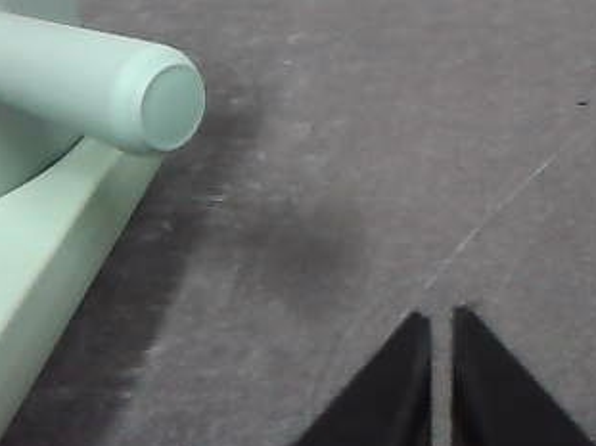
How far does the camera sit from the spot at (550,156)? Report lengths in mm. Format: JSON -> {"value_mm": 406}
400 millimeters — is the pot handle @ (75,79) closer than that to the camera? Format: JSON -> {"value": true}
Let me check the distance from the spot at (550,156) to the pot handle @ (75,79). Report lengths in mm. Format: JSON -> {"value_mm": 240}
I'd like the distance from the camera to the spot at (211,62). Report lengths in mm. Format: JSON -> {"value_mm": 532}
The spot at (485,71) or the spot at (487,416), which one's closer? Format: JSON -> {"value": "spot at (487,416)"}
